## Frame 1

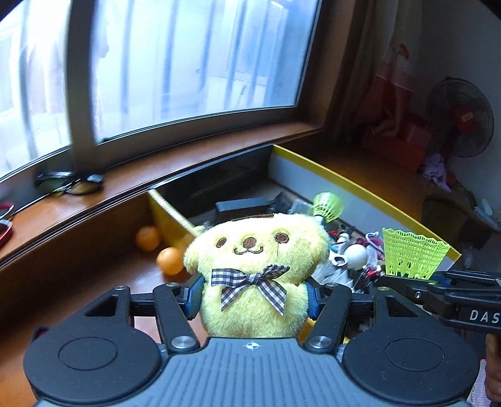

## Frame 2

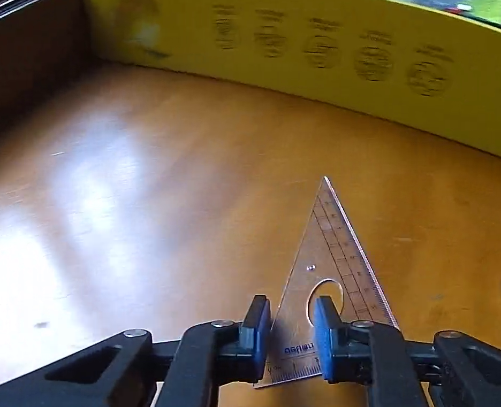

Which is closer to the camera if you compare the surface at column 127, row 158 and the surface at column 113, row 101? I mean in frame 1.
The surface at column 113, row 101, by the look of it.

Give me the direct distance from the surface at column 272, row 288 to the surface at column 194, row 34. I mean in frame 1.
They're about 0.570 m apart.

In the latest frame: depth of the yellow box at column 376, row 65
The yellow box at column 376, row 65 sits about 0.283 m away.

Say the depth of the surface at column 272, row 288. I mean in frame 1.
Roughly 0.109 m from the viewpoint.

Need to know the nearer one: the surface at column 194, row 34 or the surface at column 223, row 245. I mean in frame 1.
The closer one is the surface at column 223, row 245.

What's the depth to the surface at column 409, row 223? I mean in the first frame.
It's 0.401 m away.

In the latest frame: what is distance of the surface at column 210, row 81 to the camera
It's 0.370 m away.

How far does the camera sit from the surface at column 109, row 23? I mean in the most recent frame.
Looks like 0.370 m.

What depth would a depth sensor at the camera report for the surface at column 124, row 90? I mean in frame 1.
That's 0.347 m.

